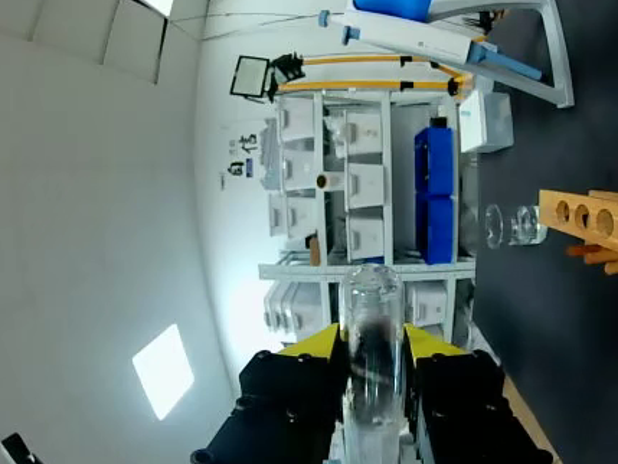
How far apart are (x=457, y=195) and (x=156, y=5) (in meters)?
2.631

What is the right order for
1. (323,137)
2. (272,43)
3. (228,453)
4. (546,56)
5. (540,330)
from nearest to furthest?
(228,453) < (546,56) < (540,330) < (323,137) < (272,43)

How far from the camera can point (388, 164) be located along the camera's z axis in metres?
1.748

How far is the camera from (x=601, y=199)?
0.139m

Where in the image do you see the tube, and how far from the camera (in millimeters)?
(375, 358), 127 millimeters

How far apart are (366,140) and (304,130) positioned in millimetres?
399

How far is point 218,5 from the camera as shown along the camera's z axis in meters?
2.327

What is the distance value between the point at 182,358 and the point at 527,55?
9.196 ft

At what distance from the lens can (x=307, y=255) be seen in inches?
94.72

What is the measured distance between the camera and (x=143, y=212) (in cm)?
202.1

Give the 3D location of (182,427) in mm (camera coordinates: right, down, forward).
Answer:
(-1222, 1700, 2126)

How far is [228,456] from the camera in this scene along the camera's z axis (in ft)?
0.246

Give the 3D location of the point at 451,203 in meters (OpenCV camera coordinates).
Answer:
(0.844, -0.166, 1.666)

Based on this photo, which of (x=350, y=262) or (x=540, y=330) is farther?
(x=350, y=262)

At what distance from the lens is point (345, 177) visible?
5.704ft

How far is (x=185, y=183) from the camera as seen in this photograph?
253.5cm

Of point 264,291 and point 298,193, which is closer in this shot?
point 298,193

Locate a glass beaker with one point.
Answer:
(512, 225)

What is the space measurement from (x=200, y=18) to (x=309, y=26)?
114.4 centimetres
